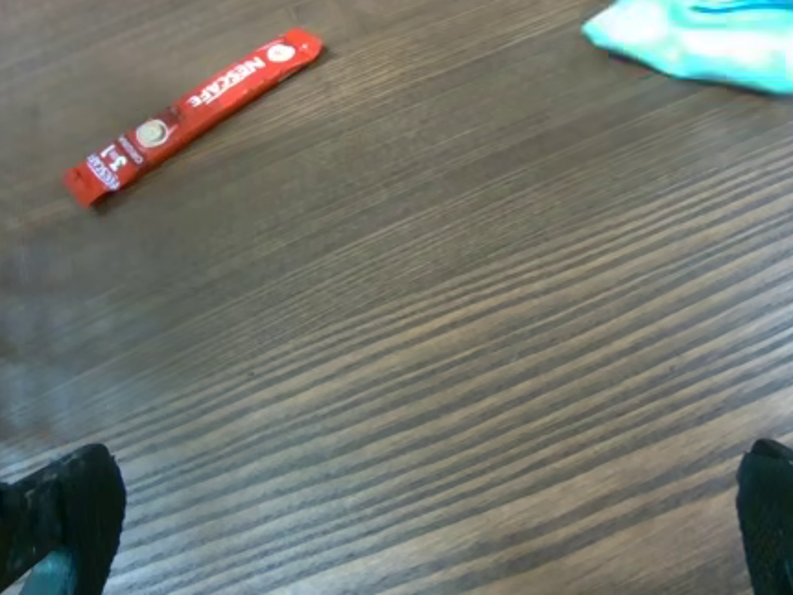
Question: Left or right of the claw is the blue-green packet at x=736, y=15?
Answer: right

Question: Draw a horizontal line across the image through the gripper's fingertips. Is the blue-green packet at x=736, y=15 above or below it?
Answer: above

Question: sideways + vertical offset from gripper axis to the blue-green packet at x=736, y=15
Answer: 6 in to the right; 2 in up

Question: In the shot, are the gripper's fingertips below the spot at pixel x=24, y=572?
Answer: no

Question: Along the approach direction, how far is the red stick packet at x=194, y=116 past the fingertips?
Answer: 10 in

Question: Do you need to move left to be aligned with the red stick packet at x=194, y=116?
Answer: yes

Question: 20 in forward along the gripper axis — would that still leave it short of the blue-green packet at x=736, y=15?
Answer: no

